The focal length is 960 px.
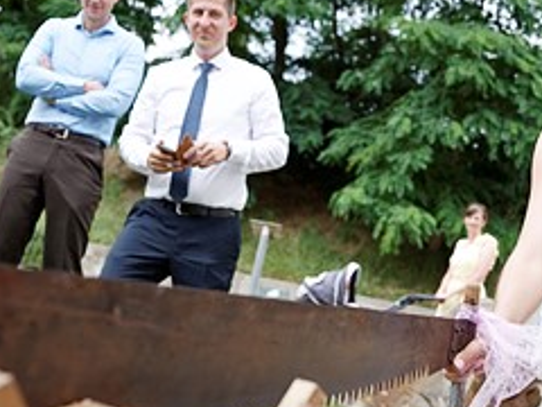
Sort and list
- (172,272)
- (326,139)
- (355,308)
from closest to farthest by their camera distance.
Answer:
1. (355,308)
2. (172,272)
3. (326,139)

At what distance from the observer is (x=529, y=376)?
3.17 meters

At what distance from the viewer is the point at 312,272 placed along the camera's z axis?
49.4 ft

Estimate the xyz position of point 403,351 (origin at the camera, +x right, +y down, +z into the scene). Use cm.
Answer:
(35, 39, 252)

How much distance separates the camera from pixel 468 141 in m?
14.8

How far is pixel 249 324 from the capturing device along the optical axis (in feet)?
5.57

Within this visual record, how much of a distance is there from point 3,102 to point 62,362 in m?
19.3

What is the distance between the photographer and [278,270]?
49.2ft

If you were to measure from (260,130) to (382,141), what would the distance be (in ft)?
32.2

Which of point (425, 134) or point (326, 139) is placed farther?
point (326, 139)

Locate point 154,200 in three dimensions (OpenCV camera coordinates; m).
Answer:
(-0.60, -0.02, 5.05)

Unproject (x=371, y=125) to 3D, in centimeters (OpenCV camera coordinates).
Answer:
(168, -130, 1597)

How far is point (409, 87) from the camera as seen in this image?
16281 millimetres

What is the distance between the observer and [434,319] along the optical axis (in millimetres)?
2852

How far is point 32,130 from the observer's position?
18.0 ft

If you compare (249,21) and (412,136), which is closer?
(412,136)

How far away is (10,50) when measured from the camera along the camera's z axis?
61.9ft

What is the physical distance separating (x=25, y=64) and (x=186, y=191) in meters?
1.33

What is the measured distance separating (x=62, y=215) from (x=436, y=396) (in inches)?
147

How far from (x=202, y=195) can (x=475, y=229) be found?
20.5 ft

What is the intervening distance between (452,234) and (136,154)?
33.3 ft

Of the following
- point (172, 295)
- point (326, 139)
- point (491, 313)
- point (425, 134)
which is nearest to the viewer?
point (172, 295)

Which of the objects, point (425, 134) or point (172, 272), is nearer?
point (172, 272)
